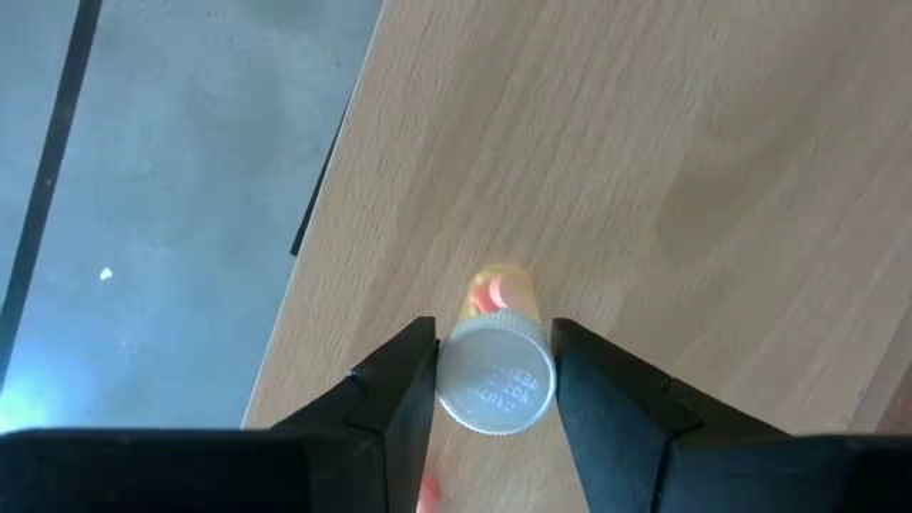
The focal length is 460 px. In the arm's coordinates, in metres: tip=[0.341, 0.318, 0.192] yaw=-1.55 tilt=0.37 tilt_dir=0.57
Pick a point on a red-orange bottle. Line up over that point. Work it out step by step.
Red-orange bottle: at (496, 362)
Where the gripper would land: (501, 340)
Error right in the image ≈ 0.001 m
Error up in the image ≈ -0.001 m
Image right, in the arm's axes = (cos(yaw), sin(yaw)) = (cos(-1.55), sin(-1.55)) = (0.021, -1.000)
Image up, in the arm's axes = (-sin(yaw), cos(yaw)) = (1.000, 0.021)
Move = error right × image right + error up × image up = 0.001 × (0.021, -1.000) + (-0.001) × (1.000, 0.021) = (-0.001, -0.001) m
Goal = tip + move = (0.341, 0.318) + (-0.001, -0.001) = (0.340, 0.317) m
Distance to move = √((-0.001)² + (-0.001)²) = 0.001 m
Already lined up (within 0.02 m)? 0.001 < 0.02, so yes
